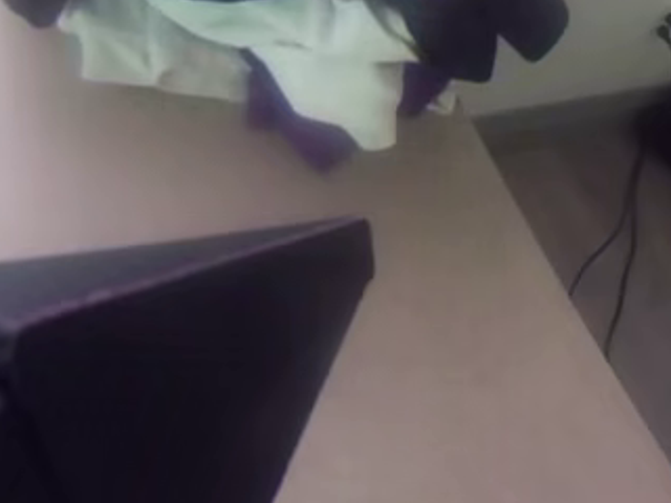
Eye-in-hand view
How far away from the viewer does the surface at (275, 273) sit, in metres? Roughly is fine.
approx. 0.09 metres
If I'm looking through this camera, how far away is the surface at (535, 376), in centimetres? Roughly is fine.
approx. 33 centimetres
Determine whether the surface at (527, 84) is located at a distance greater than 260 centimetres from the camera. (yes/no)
no
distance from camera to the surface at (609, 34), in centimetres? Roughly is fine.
approx. 128 centimetres
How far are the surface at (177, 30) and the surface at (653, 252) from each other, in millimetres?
approx. 1340 millimetres
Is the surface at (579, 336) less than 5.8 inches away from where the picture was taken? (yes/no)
no
